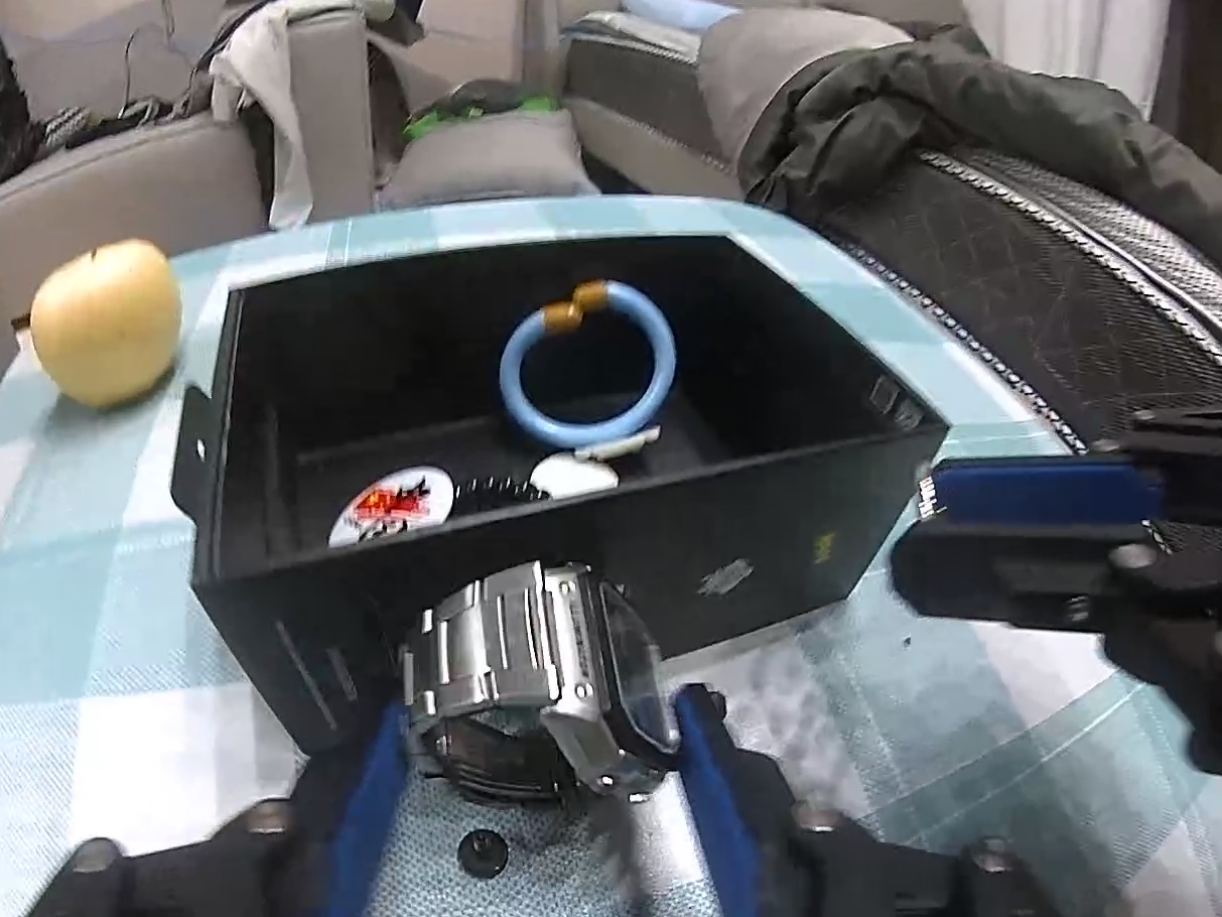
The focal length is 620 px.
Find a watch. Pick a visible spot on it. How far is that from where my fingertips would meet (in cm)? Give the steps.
Where the fingertips would meet: at (538, 708), depth ≈ 13.1 cm
Watch: at (542, 648), depth ≈ 9.0 cm
Ahead = object depth - fingertip depth = 9.0 - 13.1 = -4.1 cm
Right of the fingertips ≈ 0.1 cm
Down from the fingertips ≈ -2.0 cm
Distance = √(ahead² + right² + down²) = √((-4.1)² + 0.1² + (-2.0)²) = 4.6 cm
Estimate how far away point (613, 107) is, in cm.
119.5
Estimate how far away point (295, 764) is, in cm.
14.3
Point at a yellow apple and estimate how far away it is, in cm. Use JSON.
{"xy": [106, 315], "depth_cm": 19.7}
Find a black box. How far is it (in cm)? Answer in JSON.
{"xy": [778, 480], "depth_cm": 12.2}
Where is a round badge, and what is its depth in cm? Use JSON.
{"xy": [414, 498], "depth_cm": 18.1}
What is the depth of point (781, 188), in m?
0.64
